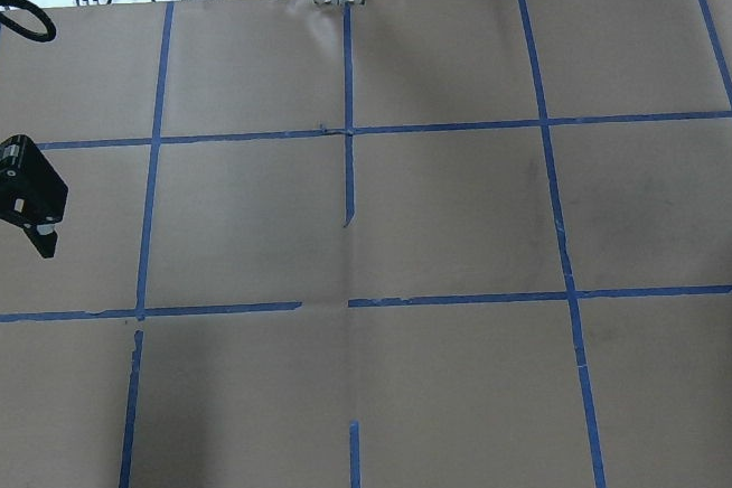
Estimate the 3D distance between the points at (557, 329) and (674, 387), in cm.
13.3
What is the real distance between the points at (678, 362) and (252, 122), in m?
0.579
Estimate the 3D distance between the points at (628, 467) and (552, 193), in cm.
33.4
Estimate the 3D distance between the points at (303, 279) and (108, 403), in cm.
25.8
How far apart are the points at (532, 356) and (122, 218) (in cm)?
50.8
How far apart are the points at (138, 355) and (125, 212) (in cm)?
19.0
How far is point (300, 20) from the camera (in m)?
1.056
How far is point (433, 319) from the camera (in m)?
0.868
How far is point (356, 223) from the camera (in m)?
0.923
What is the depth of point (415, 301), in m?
0.877
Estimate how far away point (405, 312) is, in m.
0.875
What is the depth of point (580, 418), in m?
0.816
